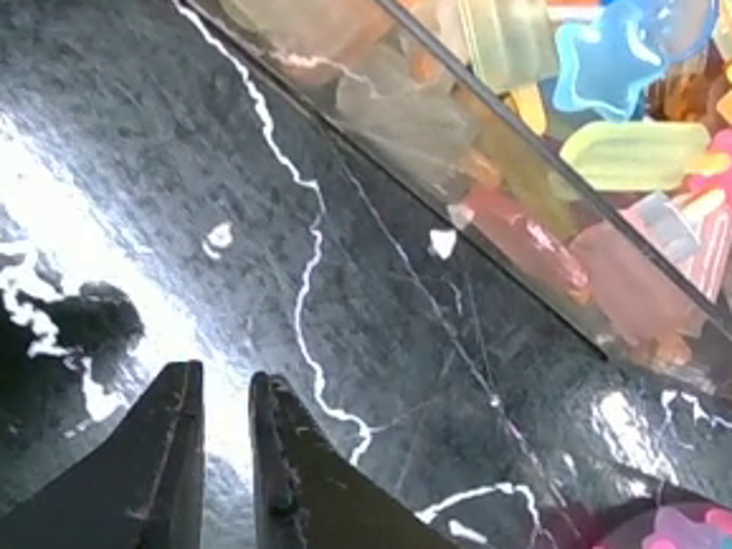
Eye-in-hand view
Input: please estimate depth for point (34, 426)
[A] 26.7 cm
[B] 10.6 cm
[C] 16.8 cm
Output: [C]
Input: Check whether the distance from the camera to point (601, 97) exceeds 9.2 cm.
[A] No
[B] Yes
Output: [B]
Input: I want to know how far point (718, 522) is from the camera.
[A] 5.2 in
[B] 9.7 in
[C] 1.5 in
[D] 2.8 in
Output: [B]
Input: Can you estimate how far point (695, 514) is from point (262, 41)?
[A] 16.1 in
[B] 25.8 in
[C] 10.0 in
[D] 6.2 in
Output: [D]
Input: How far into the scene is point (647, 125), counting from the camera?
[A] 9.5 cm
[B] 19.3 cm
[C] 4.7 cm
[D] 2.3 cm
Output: [B]
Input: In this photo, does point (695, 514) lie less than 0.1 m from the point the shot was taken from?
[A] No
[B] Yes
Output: [A]
